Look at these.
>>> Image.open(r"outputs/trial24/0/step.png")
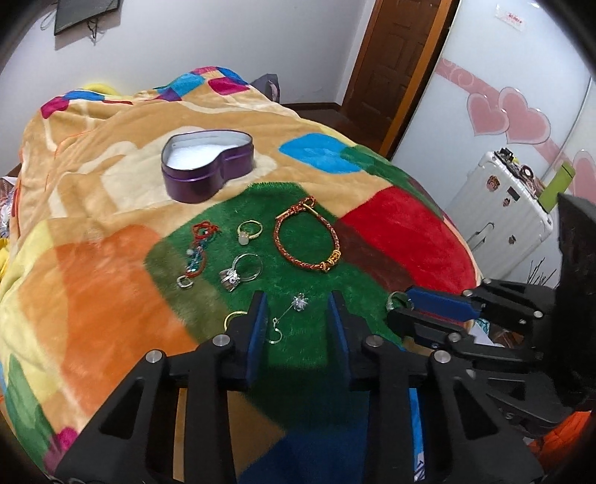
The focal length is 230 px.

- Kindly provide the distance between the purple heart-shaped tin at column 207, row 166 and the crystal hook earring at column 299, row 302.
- A string stretched from the purple heart-shaped tin at column 207, row 166 to the crystal hook earring at column 299, row 302 would measure 13.3 centimetres.
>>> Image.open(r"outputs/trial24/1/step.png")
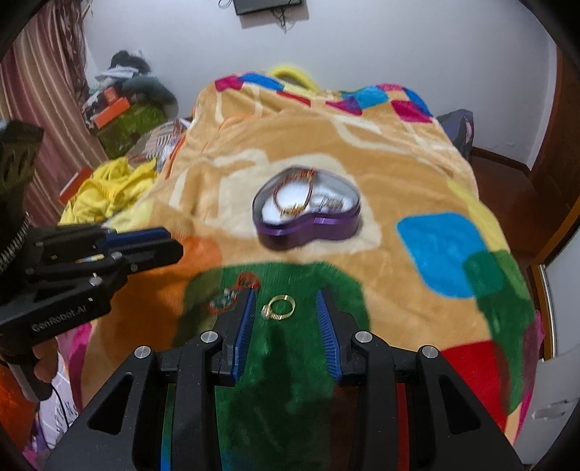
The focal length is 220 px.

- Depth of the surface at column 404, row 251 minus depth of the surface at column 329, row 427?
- The extra depth of the surface at column 404, row 251 over the surface at column 329, row 427 is 7.7 centimetres.
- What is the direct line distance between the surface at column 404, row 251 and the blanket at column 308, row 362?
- distance from the surface at column 404, row 251 to the blanket at column 308, row 362 is roughly 12.5 centimetres
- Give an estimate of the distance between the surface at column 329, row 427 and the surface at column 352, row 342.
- The distance separating the surface at column 329, row 427 and the surface at column 352, row 342 is roughly 8.3 centimetres.
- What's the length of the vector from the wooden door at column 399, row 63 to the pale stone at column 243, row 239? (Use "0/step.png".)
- As the crow flies, the wooden door at column 399, row 63 to the pale stone at column 243, row 239 is 197.8 centimetres.
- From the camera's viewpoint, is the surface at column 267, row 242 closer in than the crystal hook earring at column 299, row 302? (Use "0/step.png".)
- No
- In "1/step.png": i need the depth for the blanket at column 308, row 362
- The camera's distance to the blanket at column 308, row 362 comes out to 13.3 centimetres.
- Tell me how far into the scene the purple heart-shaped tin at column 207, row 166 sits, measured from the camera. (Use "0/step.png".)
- From where the picture was taken, the purple heart-shaped tin at column 207, row 166 is about 17.6 centimetres away.
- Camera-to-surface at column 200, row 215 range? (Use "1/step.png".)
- The camera sees the surface at column 200, row 215 at a depth of 25.9 centimetres.
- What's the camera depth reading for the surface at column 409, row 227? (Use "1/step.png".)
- The estimated depth of the surface at column 409, row 227 from the camera is 19.6 centimetres.
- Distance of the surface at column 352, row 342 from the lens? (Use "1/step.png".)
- The surface at column 352, row 342 lies at roughly 7.6 centimetres from the camera.
